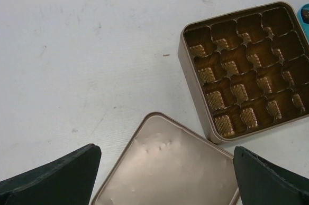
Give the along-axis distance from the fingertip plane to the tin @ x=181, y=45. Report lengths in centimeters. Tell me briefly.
The gripper's remaining advance to be level with the tin @ x=181, y=45 is 23.7cm.
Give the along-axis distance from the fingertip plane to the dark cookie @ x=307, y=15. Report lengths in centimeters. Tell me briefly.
The gripper's remaining advance to be level with the dark cookie @ x=307, y=15 is 32.7cm.
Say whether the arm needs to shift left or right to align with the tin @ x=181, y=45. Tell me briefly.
The side of the gripper that the tin @ x=181, y=45 is on is the right.
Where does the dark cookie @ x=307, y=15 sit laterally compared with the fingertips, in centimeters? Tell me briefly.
Measured left/right from the fingertips, the dark cookie @ x=307, y=15 sits 24.0cm right.
